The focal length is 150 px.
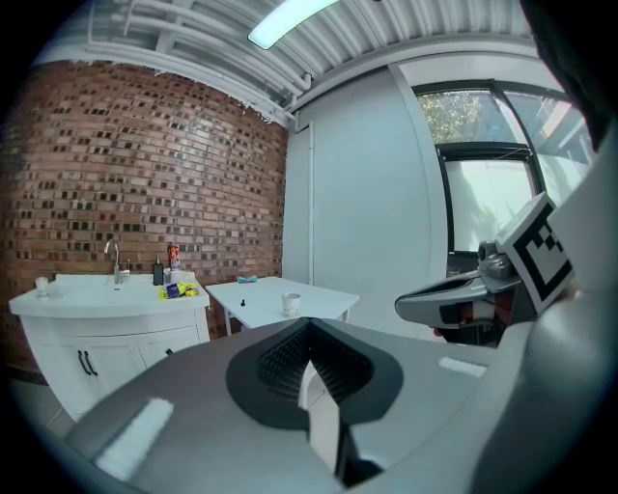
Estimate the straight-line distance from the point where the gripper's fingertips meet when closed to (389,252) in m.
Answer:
0.937

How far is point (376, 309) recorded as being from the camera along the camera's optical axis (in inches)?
36.42

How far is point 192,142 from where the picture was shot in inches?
31.56

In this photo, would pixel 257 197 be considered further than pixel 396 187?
Yes

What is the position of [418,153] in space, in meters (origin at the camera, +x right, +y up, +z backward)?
(0.731, 0.615, -0.737)

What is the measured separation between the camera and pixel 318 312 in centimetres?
59.7

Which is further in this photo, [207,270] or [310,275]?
[310,275]

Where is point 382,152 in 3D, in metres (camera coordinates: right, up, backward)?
(0.540, 0.681, -0.890)

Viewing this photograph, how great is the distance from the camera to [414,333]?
746 mm

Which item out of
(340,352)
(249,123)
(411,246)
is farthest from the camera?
(249,123)

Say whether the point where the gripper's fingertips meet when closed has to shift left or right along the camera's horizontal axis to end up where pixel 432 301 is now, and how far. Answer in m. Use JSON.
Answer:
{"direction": "right", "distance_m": 0.106}

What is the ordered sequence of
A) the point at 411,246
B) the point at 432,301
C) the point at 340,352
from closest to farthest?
the point at 340,352, the point at 432,301, the point at 411,246

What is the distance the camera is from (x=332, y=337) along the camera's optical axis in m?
0.071

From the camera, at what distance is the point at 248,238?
1.241m

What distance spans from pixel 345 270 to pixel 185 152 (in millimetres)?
1519

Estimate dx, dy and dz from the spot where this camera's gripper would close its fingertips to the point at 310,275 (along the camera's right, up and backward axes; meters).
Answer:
(0.006, -0.208, -1.152)

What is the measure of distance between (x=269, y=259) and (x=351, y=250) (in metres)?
0.804

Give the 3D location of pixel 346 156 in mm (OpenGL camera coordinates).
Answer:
(309, 740, -1076)

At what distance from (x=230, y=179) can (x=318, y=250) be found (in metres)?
0.967

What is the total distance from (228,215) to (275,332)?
1.239 m

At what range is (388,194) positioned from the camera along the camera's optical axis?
88.4 cm

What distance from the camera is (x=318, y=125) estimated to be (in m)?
1.259

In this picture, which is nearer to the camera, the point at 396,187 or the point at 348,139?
the point at 396,187

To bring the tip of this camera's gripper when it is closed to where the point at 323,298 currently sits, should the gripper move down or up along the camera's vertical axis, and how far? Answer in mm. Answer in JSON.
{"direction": "down", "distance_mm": 240}

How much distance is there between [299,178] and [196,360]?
5.105ft

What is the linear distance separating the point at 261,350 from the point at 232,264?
4.065 feet

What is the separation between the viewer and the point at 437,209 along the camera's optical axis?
2.226ft
